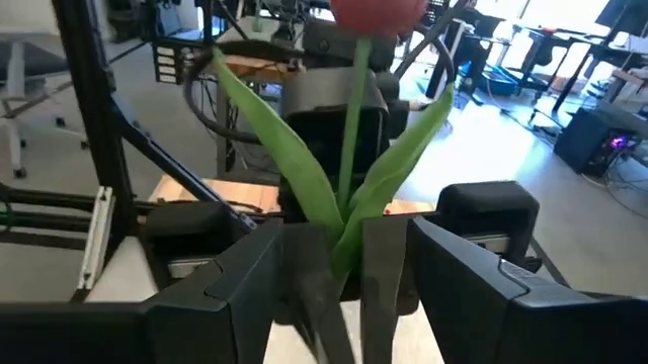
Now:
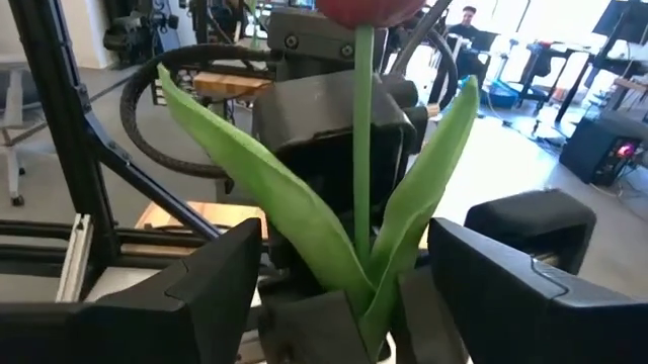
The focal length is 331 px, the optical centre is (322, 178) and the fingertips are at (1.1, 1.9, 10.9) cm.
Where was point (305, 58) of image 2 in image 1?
[330, 56]
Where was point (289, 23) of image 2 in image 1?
[322, 32]
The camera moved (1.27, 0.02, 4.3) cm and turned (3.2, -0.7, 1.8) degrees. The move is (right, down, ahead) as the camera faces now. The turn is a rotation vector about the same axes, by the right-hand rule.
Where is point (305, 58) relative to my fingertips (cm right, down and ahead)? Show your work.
In image 1: (330, 56)
Lens distortion: small
Without the rotation = (330, 56) rotated by (-3.2, 0.7, -1.8) degrees = (330, 76)
Parallax in x = 330 − 305 = 25 px
Pixels from centre = 330 − 322 = 8 px
Depth = (focal length × move right − pixels from centre × move ahead) ÷ parallax = (331 × 1.27 − 8 × 4.3) ÷ 25 = (420.37 − 34.4) ÷ 25 = 385.97 ÷ 25 = 15.4 cm
Right of the camera = (x − centre x) × depth ÷ focal length = (305 − 322) × 15.4 ÷ 331 = -0.8 cm
Down from the camera = (y − centre y) × depth ÷ focal length = (58 − 178) × 15.4 ÷ 331 = -5.6 cm
From the fingertips = (right, down, depth) − fingertips = (-0.8, -5.6, 15.4) − (1.1, 1.9, 10.9) = (-1.9, -7.5, 4.5) cm
Between the fingers? no
